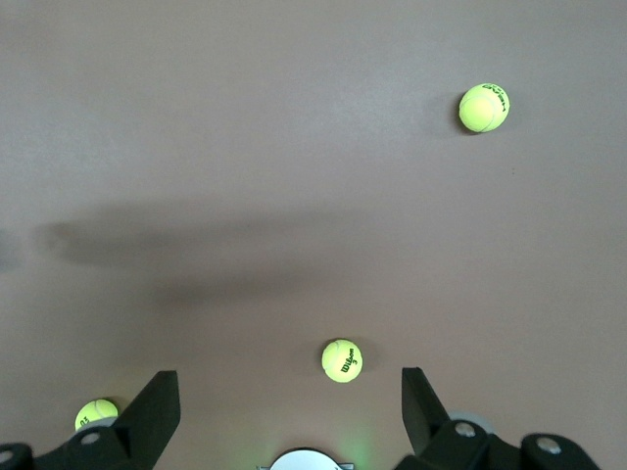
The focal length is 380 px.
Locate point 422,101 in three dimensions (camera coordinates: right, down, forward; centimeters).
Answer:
(16.4, -20.8, 58.0)

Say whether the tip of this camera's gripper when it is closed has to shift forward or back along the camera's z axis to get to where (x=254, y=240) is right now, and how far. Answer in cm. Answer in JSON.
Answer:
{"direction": "forward", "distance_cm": 47.6}

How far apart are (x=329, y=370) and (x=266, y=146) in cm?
38.2

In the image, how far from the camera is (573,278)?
0.63 metres

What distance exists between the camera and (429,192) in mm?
610

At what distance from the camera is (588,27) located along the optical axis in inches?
21.58

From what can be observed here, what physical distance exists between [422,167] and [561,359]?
1.398 feet

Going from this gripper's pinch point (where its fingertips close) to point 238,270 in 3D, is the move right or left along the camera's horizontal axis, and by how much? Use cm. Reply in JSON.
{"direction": "left", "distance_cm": 12.2}

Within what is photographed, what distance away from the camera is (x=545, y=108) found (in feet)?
1.89

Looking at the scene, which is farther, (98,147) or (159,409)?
(98,147)

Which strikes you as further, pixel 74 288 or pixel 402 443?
pixel 402 443

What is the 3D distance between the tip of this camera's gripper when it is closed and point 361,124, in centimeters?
49.4

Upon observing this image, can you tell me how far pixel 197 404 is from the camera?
2.344 feet

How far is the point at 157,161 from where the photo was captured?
24.29 inches

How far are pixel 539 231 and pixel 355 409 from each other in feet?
1.48

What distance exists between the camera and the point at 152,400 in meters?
0.13

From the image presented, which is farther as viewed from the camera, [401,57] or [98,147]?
[98,147]

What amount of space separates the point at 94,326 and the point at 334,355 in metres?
0.44

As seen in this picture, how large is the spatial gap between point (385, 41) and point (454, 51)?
0.10 meters

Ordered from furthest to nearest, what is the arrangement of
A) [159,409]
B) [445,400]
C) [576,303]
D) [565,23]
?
1. [445,400]
2. [576,303]
3. [565,23]
4. [159,409]

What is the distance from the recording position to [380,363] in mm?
680

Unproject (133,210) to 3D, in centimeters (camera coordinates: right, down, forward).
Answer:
(-30.7, -4.5, 63.7)

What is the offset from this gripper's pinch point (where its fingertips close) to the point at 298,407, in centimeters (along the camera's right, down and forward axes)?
(-2.2, 26.1, 54.3)

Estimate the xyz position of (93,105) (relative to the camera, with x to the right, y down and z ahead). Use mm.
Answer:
(-356, -210, 601)

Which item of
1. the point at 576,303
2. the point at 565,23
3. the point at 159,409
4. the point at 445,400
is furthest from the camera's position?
the point at 445,400

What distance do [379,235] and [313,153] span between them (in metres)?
0.17

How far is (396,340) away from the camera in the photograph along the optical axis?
669 mm
